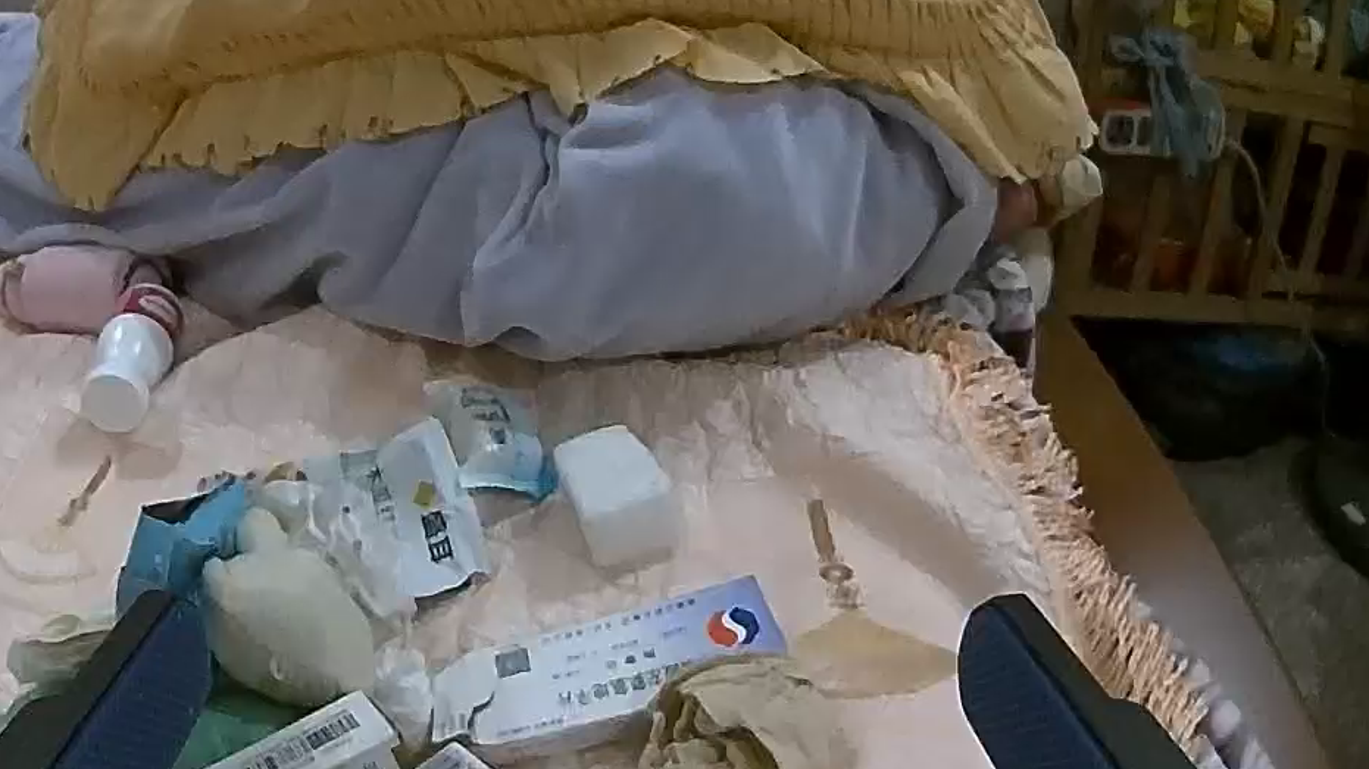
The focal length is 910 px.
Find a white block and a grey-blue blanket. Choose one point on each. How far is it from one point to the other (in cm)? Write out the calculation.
White block: pixel (618, 496), depth ~ 35.2 cm
Grey-blue blanket: pixel (608, 231), depth ~ 39.6 cm
Offset across the image ~ 10.9 cm
Depth offset = 39.6 - 35.2 = 4.4 cm
Straight-line distance = sqrt(offset across the image**2 + depth offset**2) = sqrt(10.9**2 + 4.4**2) = 11.8 cm
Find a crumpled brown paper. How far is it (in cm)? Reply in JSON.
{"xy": [747, 738], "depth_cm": 24.6}
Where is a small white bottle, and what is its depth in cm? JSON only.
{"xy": [125, 363], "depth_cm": 46.8}
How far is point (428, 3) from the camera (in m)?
0.46
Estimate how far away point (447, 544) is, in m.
0.37
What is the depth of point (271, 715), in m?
0.26
